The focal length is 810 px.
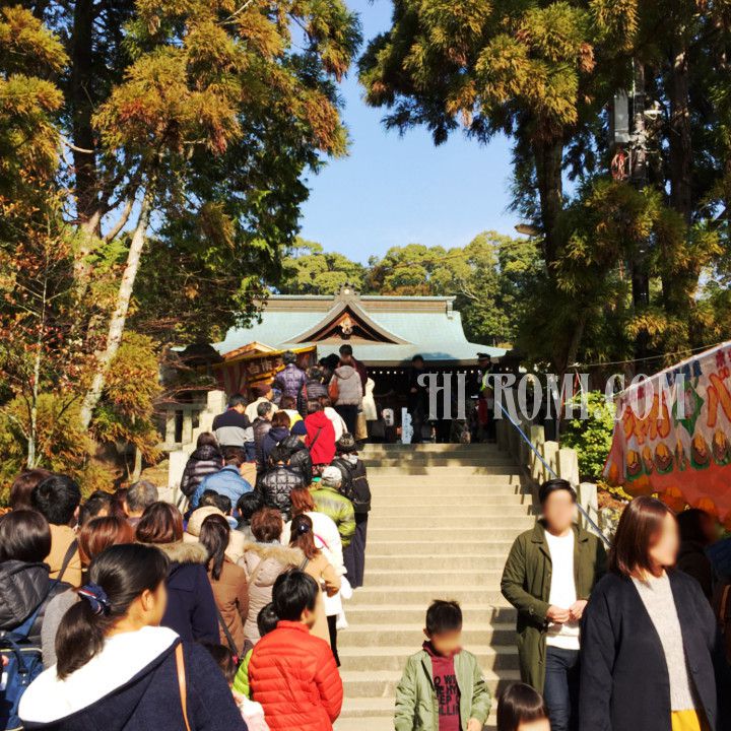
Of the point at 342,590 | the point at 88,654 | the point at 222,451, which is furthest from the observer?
the point at 222,451

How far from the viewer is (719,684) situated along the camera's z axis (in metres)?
3.08

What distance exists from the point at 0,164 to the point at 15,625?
8.54 meters

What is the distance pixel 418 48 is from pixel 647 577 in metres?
9.65

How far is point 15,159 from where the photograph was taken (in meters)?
10.5

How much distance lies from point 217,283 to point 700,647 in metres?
12.4

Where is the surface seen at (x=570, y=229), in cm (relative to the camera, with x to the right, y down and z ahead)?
(276, -183, 1095)

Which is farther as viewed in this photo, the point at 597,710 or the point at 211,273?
the point at 211,273

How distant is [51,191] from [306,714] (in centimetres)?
971

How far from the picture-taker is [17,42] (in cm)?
1086

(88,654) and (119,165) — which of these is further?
(119,165)

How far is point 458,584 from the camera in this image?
8359 millimetres

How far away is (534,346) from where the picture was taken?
11812 mm

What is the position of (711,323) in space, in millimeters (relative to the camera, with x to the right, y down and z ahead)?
(4871, -594, 11414)

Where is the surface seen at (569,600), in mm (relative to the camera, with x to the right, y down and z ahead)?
(1144, 1321, 4555)

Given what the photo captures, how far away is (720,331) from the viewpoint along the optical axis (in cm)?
1148

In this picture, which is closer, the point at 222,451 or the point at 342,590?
the point at 342,590

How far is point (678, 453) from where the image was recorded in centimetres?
505

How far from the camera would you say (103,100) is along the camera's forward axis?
14773 mm

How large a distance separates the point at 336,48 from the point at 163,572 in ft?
41.7

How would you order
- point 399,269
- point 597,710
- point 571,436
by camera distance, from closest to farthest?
point 597,710, point 571,436, point 399,269

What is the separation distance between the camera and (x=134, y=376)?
11.1m

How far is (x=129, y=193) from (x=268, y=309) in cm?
1357
